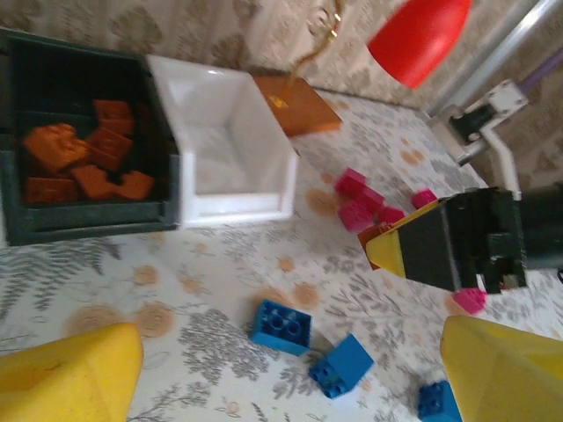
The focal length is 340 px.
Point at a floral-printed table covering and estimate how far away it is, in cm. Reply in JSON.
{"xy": [190, 286], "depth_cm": 30.0}
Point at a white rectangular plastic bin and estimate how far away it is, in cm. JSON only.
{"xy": [239, 157], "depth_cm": 42.5}
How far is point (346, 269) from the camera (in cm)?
39.4
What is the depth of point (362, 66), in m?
0.671
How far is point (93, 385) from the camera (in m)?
0.073
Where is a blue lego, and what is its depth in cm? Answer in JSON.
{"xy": [339, 373], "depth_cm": 27.5}
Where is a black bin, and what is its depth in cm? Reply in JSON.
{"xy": [54, 79], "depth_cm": 31.8}
